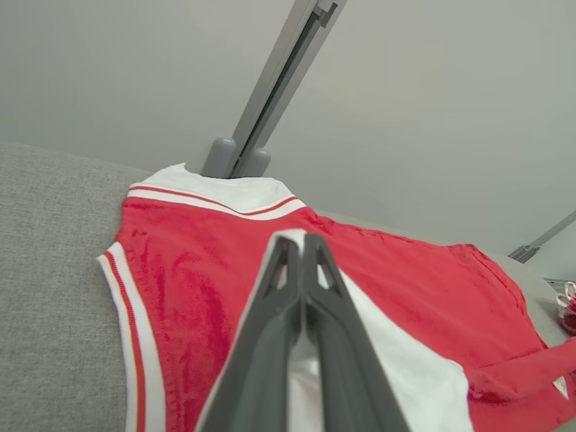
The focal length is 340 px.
Given the surface at (173, 146) and the surface at (217, 316), the farther one from the lens is the surface at (173, 146).
As for the garment seen at (198, 281) and the surface at (396, 295), the farther away is the surface at (396, 295).
The surface at (43, 197) has a depth from the camera of 8.5 inches.
The surface at (508, 300) is at a depth of 14.6 inches.
The surface at (19, 183) is at a depth of 8.5 inches.
